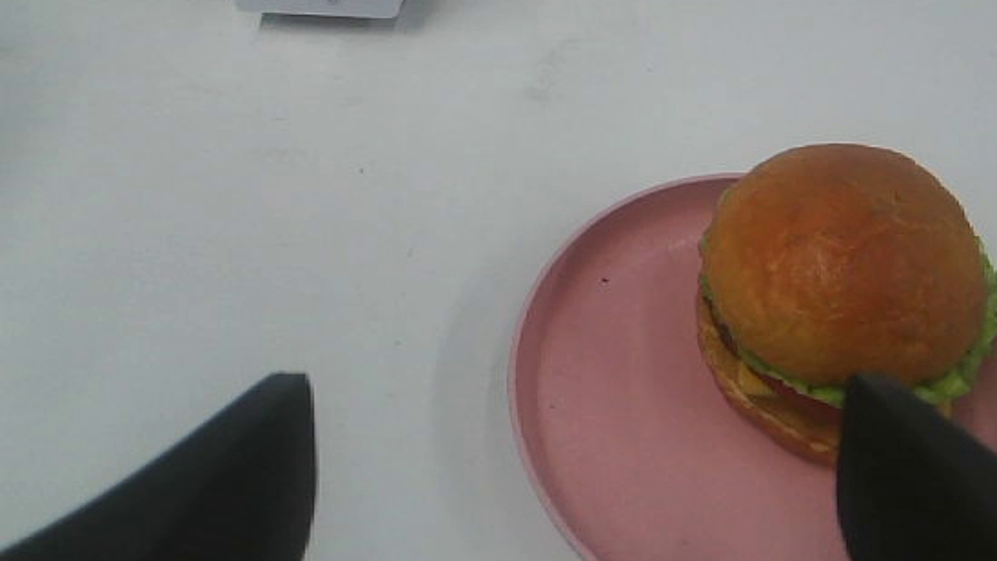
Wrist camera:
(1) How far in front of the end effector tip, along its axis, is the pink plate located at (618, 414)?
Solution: Around 21.3 cm to go.
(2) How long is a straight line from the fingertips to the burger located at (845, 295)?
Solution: It measures 19.4 cm.
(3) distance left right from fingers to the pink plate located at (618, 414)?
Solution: Best guess: 1.9 cm to the right.
